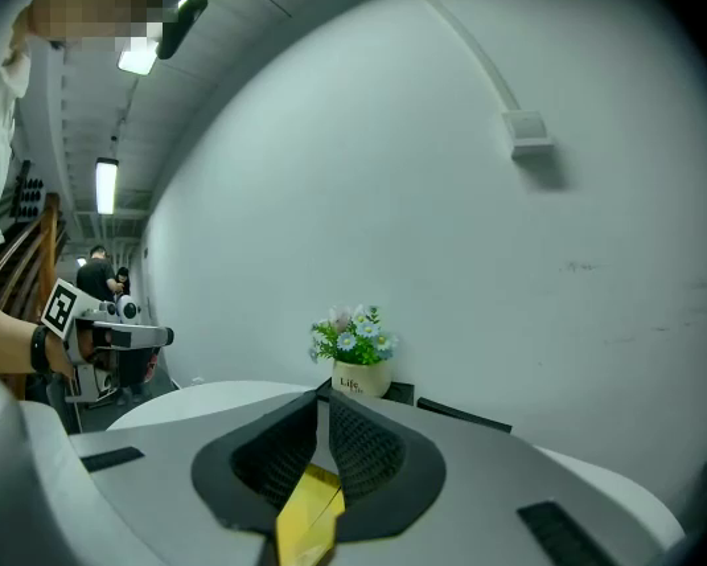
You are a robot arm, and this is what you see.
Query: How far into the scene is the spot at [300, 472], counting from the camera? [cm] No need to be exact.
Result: 7 cm
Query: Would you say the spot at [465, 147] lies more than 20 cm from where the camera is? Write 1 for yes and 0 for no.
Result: 1
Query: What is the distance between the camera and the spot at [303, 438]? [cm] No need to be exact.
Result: 8 cm
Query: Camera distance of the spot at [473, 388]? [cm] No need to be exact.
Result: 38 cm
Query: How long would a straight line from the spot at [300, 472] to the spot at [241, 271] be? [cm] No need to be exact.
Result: 81 cm
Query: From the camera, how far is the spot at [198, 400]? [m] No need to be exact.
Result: 0.43 m
